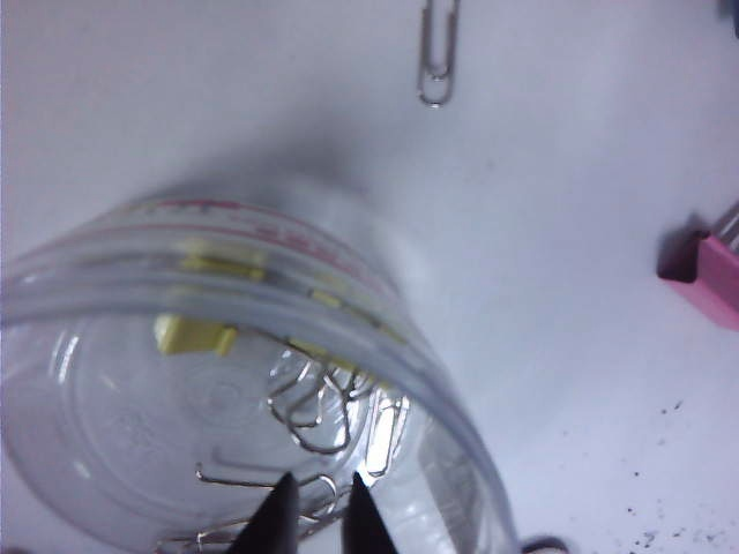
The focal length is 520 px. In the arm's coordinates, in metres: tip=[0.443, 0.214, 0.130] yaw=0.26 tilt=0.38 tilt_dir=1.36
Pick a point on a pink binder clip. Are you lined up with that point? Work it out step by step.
Pink binder clip: pixel (704, 270)
Where the gripper would land: (316, 390)
Gap right in the image: about 0.096 m
Gap up in the image: about 0.031 m
Image right, in the arm's axes = (cos(yaw), sin(yaw)) = (cos(0.26), sin(0.26)) = (0.966, 0.257)
Image up, in the arm's axes = (-sin(yaw), cos(yaw)) = (-0.257, 0.966)
Move = gap right * image right + gap up * image up = 0.096 * (0.966, 0.257) + 0.031 * (-0.257, 0.966) = (0.085, 0.055) m
Goal = tip + move = (0.443, 0.214) + (0.085, 0.055) = (0.528, 0.269) m
Distance to move = sqrt(0.085^2 + 0.055^2) = 0.101 m
Lined up (within 0.02 m)? 0.101 >= 0.02, so no
